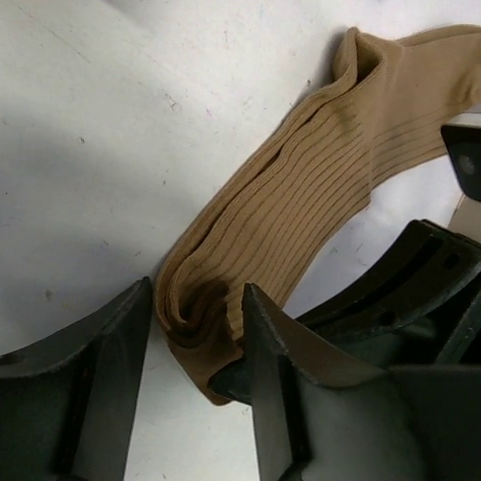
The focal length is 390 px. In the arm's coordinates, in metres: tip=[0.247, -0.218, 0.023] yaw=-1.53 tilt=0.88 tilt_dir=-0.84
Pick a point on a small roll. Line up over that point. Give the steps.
Small roll: at (196, 305)
Spot straight below the gripper: (176, 279)
Gap right in the image ≈ 0.009 m
Gap up in the image ≈ -0.015 m
Image right, in the arm's axes = (cos(yaw), sin(yaw)) = (cos(-1.53), sin(-1.53)) = (0.041, -0.999)
Image up, in the arm's axes = (-sin(yaw), cos(yaw)) = (0.999, 0.041)
Move = gap right × image right + gap up × image up = 0.009 × (0.041, -0.999) + (-0.015) × (0.999, 0.041) = (-0.015, -0.010) m
Target = tip + move = (0.247, -0.218) + (-0.015, -0.010) = (0.232, -0.228) m
Distance to move = √((-0.015)² + (-0.010)²) = 0.018 m
Already lined up (within 0.02 m)? 0.018 < 0.02, so yes
